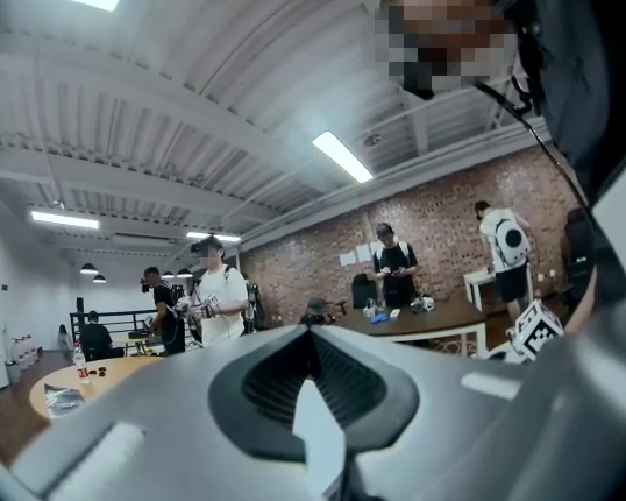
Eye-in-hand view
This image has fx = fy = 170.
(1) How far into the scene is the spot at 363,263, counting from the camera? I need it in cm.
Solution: It's about 293.8 centimeters away.
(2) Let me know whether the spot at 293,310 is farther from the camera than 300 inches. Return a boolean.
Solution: false
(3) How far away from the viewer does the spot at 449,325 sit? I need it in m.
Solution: Close to 0.826 meters.
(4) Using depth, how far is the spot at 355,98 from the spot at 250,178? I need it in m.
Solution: approx 1.851 meters
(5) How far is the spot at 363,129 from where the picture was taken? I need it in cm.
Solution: That's 193.0 centimeters.
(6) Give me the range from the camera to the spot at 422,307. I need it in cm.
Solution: Roughly 121.3 centimeters from the viewpoint.
